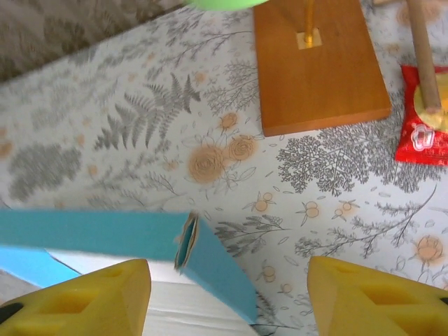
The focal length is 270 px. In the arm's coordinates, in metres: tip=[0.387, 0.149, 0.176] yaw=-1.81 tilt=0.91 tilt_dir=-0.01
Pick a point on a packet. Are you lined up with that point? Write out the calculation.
Packet: pixel (423, 115)
Going straight down, the gripper lands at: (282, 285)
Error right in the image ≈ 0.139 m
Error up in the image ≈ 0.132 m
Image right, in the arm's axes = (cos(yaw), sin(yaw)) = (cos(-1.81), sin(-1.81)) = (-0.237, -0.972)
Image up, in the arm's axes = (-sin(yaw), cos(yaw)) = (0.972, -0.237)
Move = error right × image right + error up × image up = 0.139 × (-0.237, -0.972) + 0.132 × (0.972, -0.237) = (0.095, -0.166) m
New position = tip + move = (0.387, 0.149) + (0.095, -0.166) = (0.482, -0.017) m
Distance to move = √(0.095² + (-0.166)²) = 0.191 m
Lined up (within 0.02 m)? 0.191 ≥ 0.02, so no
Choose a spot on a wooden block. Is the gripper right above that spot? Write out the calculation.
Wooden block: pixel (315, 63)
Going straight down, the gripper lands at: (282, 285)
Error right in the image ≈ 0.059 m
Error up in the image ≈ 0.213 m
Image right, in the arm's axes = (cos(yaw), sin(yaw)) = (cos(-1.81), sin(-1.81)) = (-0.237, -0.972)
Image up, in the arm's axes = (-sin(yaw), cos(yaw)) = (0.972, -0.237)
Move = error right × image right + error up × image up = 0.059 × (-0.237, -0.972) + 0.213 × (0.972, -0.237) = (0.193, -0.108) m
New position = tip + move = (0.387, 0.149) + (0.193, -0.108) = (0.580, 0.041) m
Distance to move = √(0.193² + (-0.108)²) = 0.221 m
Lined up (within 0.02 m)? 0.221 ≥ 0.02, so no
